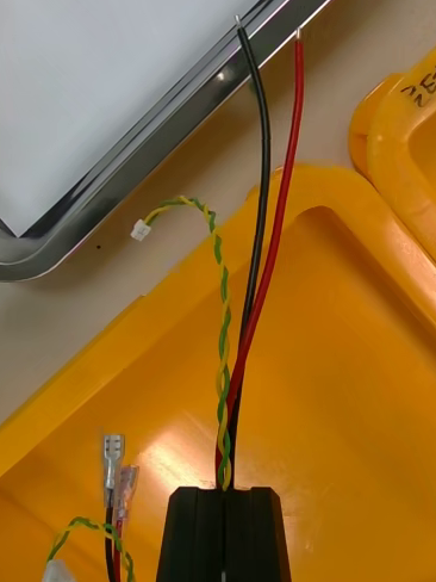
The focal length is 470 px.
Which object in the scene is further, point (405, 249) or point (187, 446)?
point (187, 446)

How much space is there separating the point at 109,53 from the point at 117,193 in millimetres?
64

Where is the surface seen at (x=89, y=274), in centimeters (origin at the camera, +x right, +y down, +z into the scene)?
(-6.8, -0.9, 25.2)

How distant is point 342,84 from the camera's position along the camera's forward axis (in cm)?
20.8

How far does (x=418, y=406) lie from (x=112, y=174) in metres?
0.207

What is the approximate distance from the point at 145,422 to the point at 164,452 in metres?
0.024

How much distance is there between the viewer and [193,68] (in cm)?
20.5

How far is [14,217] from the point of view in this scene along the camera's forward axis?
0.237 metres

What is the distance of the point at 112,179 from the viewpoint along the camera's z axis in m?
0.202

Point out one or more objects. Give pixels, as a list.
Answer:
- red wire (290, 149)
- black wire (265, 154)
- small white plug (138, 230)

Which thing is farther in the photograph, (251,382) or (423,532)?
(423,532)

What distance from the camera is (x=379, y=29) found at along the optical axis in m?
0.199

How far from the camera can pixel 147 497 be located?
302 mm

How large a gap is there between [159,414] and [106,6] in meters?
0.212

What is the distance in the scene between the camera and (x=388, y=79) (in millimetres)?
202

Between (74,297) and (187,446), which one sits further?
(187,446)

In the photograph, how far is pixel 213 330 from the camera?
10.10 inches

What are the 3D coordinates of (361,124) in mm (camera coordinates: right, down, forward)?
(63, -73, 203)
